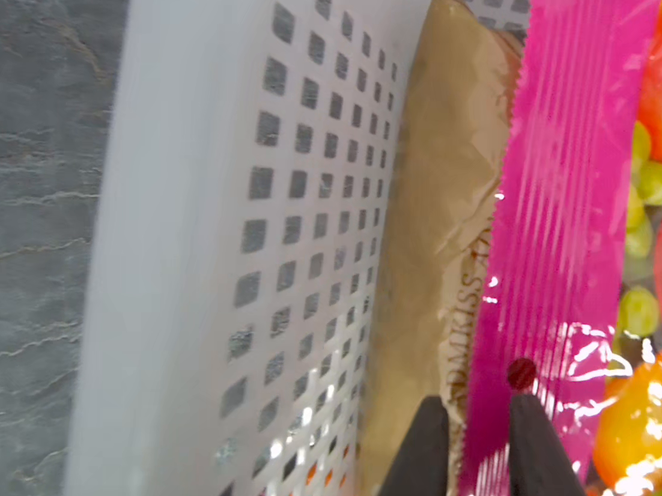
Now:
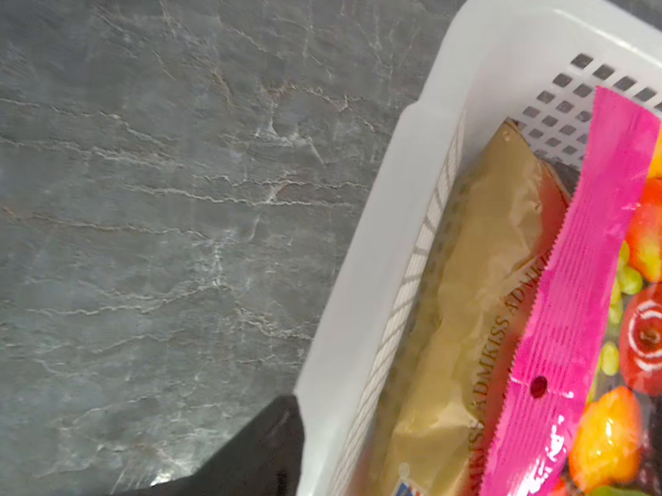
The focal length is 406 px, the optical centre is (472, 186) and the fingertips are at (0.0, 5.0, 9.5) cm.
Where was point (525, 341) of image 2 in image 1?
[492, 313]
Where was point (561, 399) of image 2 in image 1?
[565, 385]
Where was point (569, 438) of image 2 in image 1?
[589, 437]
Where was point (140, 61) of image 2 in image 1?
out of view
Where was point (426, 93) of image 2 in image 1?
out of view
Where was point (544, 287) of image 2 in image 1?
[508, 225]
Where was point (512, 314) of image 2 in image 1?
[484, 268]
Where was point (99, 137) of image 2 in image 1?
out of view
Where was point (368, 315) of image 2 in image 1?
[162, 341]
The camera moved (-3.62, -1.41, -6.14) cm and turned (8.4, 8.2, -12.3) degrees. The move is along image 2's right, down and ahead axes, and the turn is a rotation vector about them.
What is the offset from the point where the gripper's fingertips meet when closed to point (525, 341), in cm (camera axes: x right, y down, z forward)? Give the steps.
Same point in image 1: (492, 313)
Lens distortion: small
Corrected for the turn = (492, 313) rotated by (-8.4, -8.2, 12.3) degrees = (397, 378)
Disparity in x = 397 - 525 = -128 px
Pixels from centre = 397 - 472 = -75 px
Depth = (focal length * move right - pixels from centre * move ahead) / disparity = (406 * (-3.62) - (-75) * (-6.14)) / (-128) = (-1469.72 - 460.5) / (-128) = -1930.22 / (-128) = 15.1 cm
Right of the camera: about 2.0 cm
Down from the camera: about 5.4 cm
From the fingertips = (right, down, depth) - fingertips = (2.0, 5.4, 15.1) - (0.0, 5.0, 9.5) = (2.0, 0.4, 5.6) cm
Between the fingers? no
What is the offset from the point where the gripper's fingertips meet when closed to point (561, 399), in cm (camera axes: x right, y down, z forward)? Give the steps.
Same point in image 1: (565, 385)
Lens distortion: small
Corrected for the turn = (565, 385) rotated by (-8.4, -8.2, 12.3) degrees = (457, 472)
Disparity in x = 457 - 561 = -104 px
Pixels from centre = 457 - 472 = -15 px
Depth = (focal length * move right - pixels from centre * move ahead) / disparity = (406 * (-3.62) - (-15) * (-6.14)) / (-104) = (-1469.72 - 92.1) / (-104) = -1561.82 / (-104) = 15.0 cm
Right of the camera: about 3.3 cm
Down from the camera: about 7.4 cm
From the fingertips = (right, down, depth) - fingertips = (3.3, 7.4, 15.0) - (0.0, 5.0, 9.5) = (3.3, 2.4, 5.5) cm
Between the fingers? no
